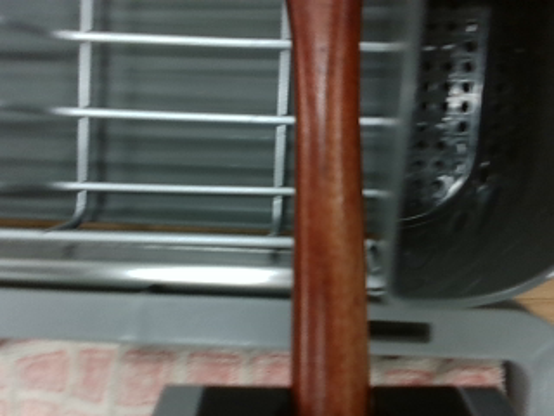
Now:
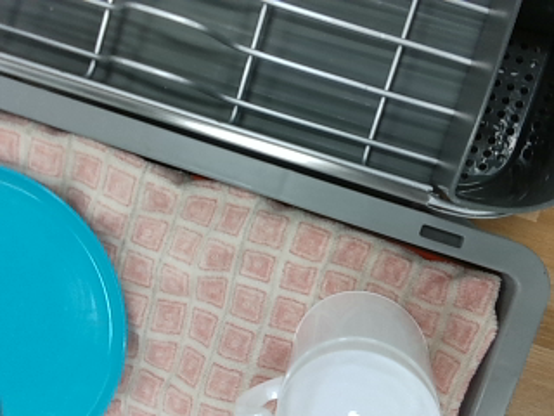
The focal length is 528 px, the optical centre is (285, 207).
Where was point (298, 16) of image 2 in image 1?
[139, 46]
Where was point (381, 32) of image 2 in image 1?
[254, 38]
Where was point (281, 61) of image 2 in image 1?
[126, 114]
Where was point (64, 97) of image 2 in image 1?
out of view
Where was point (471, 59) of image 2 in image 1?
[383, 42]
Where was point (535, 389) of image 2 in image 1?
out of view
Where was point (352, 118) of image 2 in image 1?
[250, 162]
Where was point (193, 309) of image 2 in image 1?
out of view
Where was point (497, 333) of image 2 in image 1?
out of view
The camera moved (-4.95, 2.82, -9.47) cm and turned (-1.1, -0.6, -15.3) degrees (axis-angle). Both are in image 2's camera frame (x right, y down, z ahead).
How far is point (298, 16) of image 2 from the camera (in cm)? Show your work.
Same point in image 1: (139, 46)
Lens distortion: small
With the camera's turn undone = (139, 46) rotated by (1.1, 0.6, 15.3) degrees = (193, 3)
Disparity in x = 193 - 298 = -105 px
Pixels from centre = 193 - 285 = -92 px
Depth = (focal length * move right - pixels from centre * move ahead) / disparity = (528 * (-4.95) - (-92) * (-9.47)) / (-105) = (-2613.6 - 871.24) / (-105) = -3484.84 / (-105) = 33.2 cm
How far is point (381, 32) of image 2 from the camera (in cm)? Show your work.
Same point in image 1: (254, 38)
Lens distortion: small
With the camera's turn undone = (254, 38) rotated by (1.1, 0.6, 15.3) degrees = (307, 25)
Disparity in x = 307 - 381 = -74 px
Pixels from centre = 307 - 285 = 22 px
Depth = (focal length * move right - pixels from centre * move ahead) / disparity = (528 * (-4.95) - 22 * (-9.47)) / (-74) = (-2613.6 - (-208.34)) / (-74) = -2405.26 / (-74) = 32.5 cm
